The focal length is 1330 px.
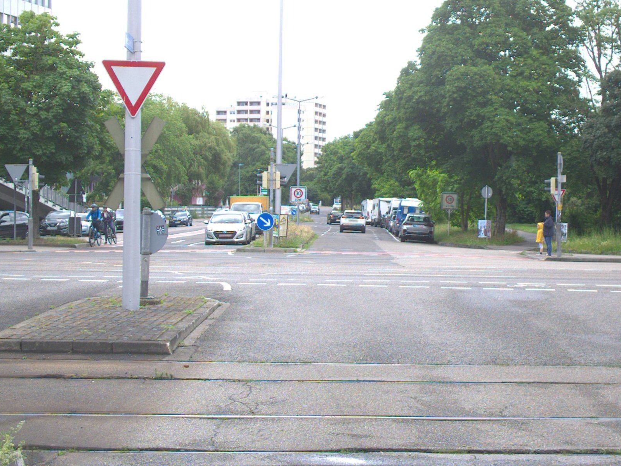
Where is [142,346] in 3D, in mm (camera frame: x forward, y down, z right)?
(13696, 1165, -1731)

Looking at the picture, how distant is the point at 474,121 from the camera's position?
6545 cm

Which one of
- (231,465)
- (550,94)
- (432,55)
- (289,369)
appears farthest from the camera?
(432,55)

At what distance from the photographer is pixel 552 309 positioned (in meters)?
18.5

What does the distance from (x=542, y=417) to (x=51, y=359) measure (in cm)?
551

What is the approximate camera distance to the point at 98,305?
18043mm

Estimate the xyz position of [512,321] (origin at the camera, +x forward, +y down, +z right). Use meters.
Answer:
(17.03, 1.13, 2.59)

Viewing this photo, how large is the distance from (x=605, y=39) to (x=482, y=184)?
10.4 meters

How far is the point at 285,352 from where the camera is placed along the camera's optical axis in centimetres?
1397

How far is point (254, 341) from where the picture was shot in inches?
582

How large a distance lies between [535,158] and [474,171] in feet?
12.4

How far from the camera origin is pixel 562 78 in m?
65.0

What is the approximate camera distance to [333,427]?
9355mm

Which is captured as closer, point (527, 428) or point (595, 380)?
point (527, 428)

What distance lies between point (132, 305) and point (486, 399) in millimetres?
8072

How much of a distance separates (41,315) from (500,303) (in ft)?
21.3

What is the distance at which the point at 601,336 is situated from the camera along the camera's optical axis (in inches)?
617

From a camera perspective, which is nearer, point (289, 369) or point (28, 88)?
point (289, 369)

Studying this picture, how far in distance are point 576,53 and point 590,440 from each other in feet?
191

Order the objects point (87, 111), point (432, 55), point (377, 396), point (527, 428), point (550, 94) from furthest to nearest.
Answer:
point (432, 55) > point (550, 94) > point (87, 111) > point (377, 396) > point (527, 428)

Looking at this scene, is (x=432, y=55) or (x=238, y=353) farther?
(x=432, y=55)

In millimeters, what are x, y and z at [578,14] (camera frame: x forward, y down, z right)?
(65786, -10739, 13280)

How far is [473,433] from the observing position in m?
9.27
